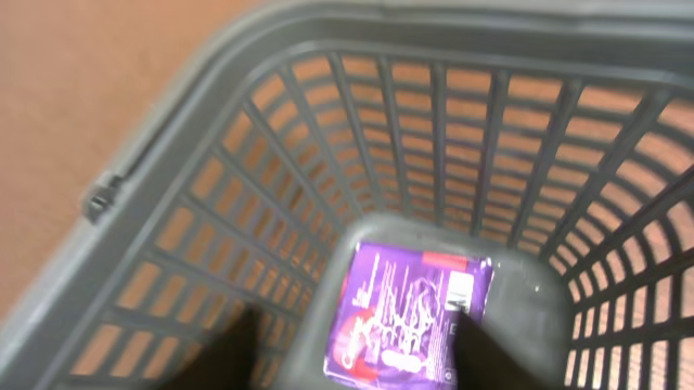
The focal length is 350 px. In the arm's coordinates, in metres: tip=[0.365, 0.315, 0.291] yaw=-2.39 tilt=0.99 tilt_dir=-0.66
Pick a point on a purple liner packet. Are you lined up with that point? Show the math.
Purple liner packet: pixel (408, 287)
Going straight down, the gripper lands at: (411, 370)
Offset right in the picture ≈ 0.002 m
Offset up in the picture ≈ 0.064 m
Picture right, in the arm's axes = (cos(yaw), sin(yaw)) = (cos(-2.39), sin(-2.39)) = (-0.731, -0.683)
Picture up, in the arm's axes = (-sin(yaw), cos(yaw)) = (0.683, -0.731)
Move = offset right · picture right + offset up · picture up = 0.002 · (-0.731, -0.683) + 0.064 · (0.683, -0.731) = (0.042, -0.048) m
New position = tip + move = (0.365, 0.315) + (0.042, -0.048) = (0.407, 0.267) m
Length of the move = √(0.042² + (-0.048)²) = 0.064 m
Lined up (within 0.02 m)? 0.064 ≥ 0.02, so no
